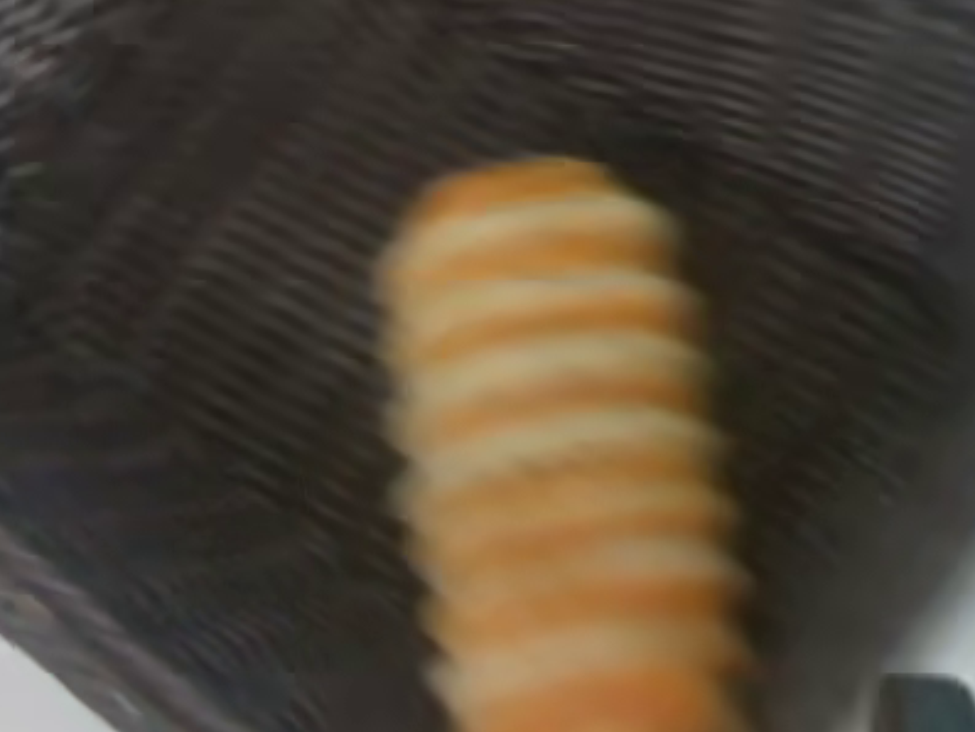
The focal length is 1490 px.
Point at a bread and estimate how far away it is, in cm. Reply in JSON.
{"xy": [558, 622], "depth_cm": 28.2}
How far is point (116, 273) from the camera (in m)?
0.396
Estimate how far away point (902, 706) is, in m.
0.117
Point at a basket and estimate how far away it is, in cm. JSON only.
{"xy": [155, 104], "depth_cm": 39.8}
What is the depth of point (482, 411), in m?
0.300
